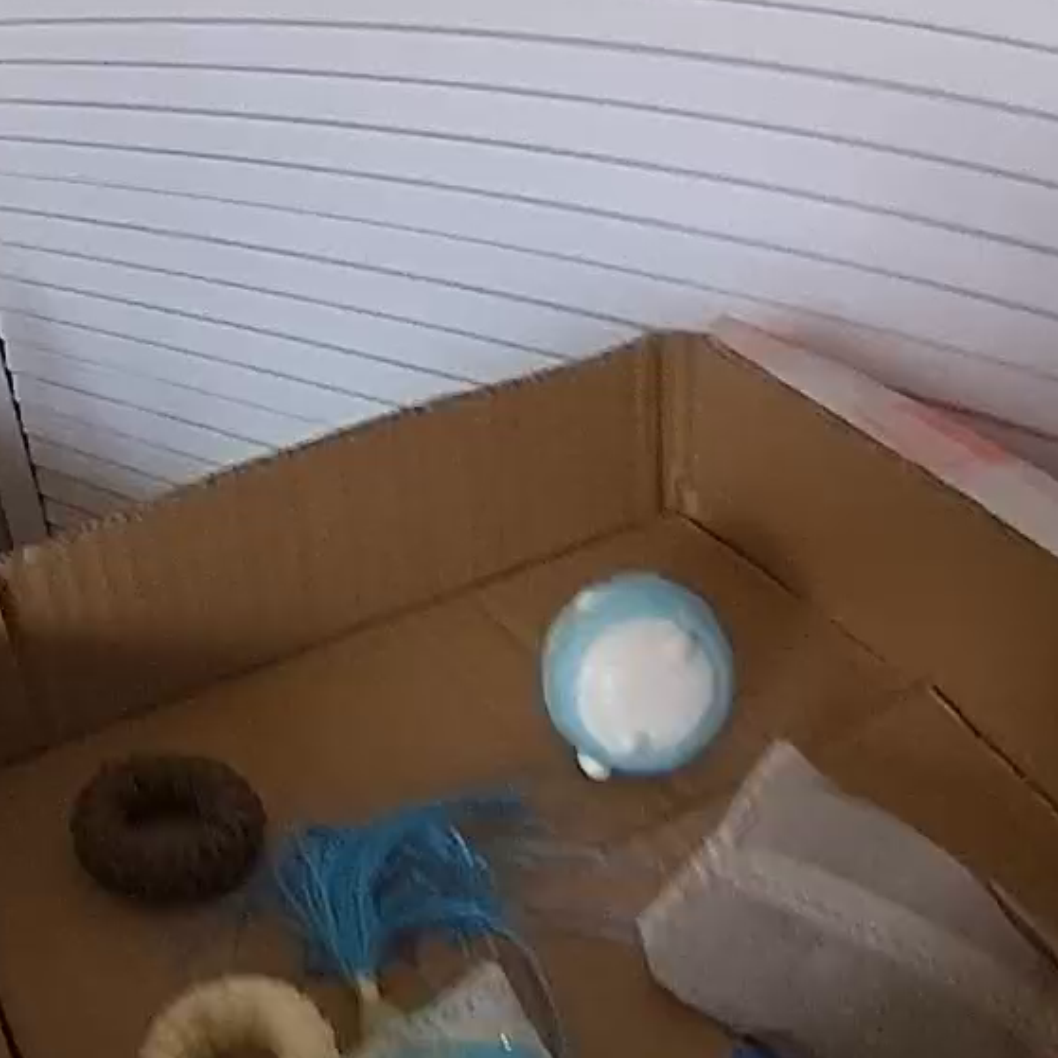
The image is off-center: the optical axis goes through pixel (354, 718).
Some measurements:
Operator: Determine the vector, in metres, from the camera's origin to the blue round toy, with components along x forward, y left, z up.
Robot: [0.316, -0.072, 0.011]
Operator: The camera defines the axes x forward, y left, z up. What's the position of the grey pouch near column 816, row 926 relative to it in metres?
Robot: [0.277, -0.101, -0.043]
